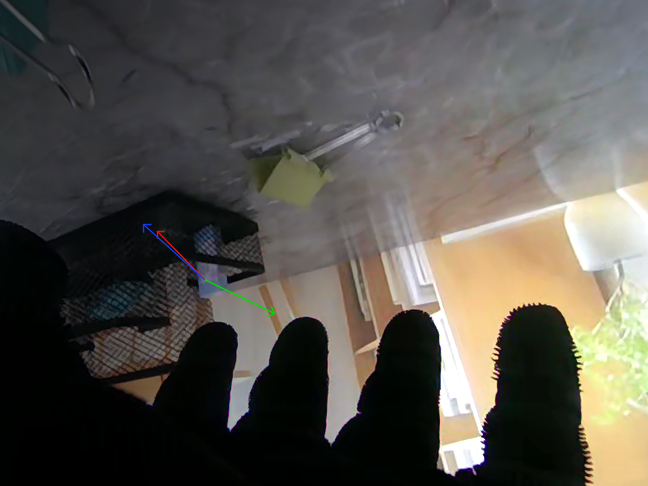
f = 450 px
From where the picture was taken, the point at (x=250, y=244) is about 333 mm away.
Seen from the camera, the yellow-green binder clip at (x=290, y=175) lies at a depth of 245 mm.
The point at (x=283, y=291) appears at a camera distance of 588 mm.
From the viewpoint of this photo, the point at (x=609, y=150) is 382 mm away.
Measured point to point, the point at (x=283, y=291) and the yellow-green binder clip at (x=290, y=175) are 359 mm apart.
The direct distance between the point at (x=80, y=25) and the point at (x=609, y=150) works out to 392 mm.
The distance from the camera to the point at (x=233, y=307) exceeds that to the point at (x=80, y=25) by 468 mm.
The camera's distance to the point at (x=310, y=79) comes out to 188 mm.
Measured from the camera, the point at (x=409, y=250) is 564 mm away.
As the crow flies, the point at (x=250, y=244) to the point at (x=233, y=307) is 285 mm.
